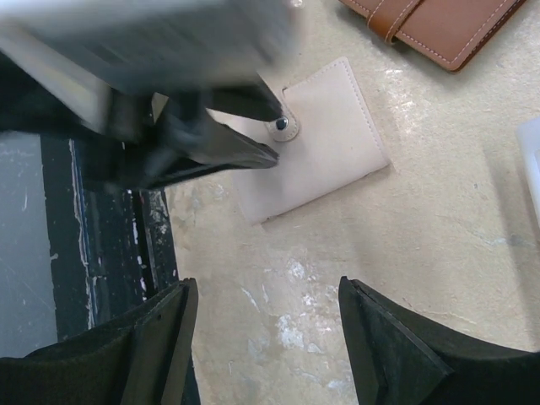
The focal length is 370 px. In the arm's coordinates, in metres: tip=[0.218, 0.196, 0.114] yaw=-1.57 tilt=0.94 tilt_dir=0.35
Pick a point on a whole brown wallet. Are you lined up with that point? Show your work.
Whole brown wallet: at (446, 29)
Going straight down, the gripper lands at: (337, 253)
Offset right in the image ≈ 0.069 m
Offset up in the image ≈ 0.130 m
Image right, in the arm's axes = (cos(yaw), sin(yaw)) = (cos(-1.57), sin(-1.57)) = (0.001, -1.000)
Image up, in the arm's axes = (-sin(yaw), cos(yaw)) = (1.000, 0.001)
Move = offset right × image right + offset up × image up = 0.069 × (0.001, -1.000) + 0.130 × (1.000, 0.001) = (0.130, -0.069) m
Goal = tip + move = (0.218, 0.196) + (0.130, -0.069) = (0.348, 0.127) m
Distance to move = √(0.130² + (-0.069)²) = 0.147 m
Lined up (within 0.02 m)? 0.147 ≥ 0.02, so no
